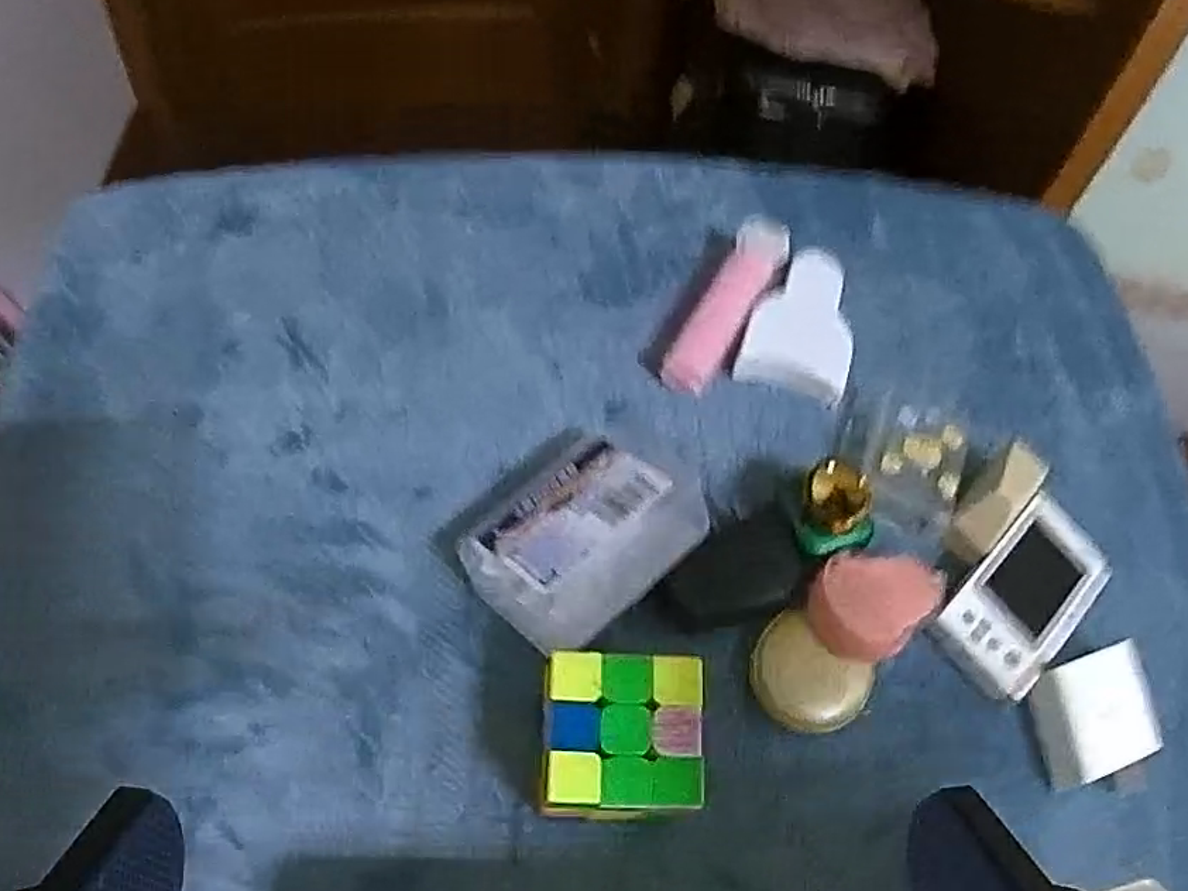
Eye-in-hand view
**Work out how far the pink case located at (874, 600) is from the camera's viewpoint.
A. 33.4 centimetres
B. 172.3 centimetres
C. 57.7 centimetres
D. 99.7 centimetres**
A

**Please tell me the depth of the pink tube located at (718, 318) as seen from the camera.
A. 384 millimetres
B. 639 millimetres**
A

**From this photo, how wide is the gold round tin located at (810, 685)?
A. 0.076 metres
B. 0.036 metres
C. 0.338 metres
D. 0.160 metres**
B

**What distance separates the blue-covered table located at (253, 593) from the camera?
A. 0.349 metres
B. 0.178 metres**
A

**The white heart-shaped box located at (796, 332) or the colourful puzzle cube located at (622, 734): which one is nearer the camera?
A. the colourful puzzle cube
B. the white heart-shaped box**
A

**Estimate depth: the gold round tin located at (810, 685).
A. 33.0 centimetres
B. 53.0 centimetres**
A

